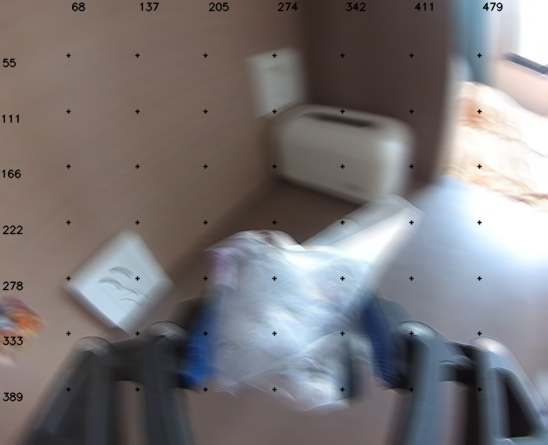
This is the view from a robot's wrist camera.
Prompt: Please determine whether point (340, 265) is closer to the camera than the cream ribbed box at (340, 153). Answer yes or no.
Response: Yes.

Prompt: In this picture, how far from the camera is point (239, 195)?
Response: 34.7 cm.

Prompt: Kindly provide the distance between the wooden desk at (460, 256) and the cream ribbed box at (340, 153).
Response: 18.5 cm.

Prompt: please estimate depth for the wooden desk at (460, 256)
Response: 24.0 cm.

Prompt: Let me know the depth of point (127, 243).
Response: 22.7 cm.

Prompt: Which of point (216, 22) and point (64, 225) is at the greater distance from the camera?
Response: Point (216, 22).

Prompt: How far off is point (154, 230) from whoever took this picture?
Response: 25.7 cm.

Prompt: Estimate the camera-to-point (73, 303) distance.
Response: 19.5 cm.

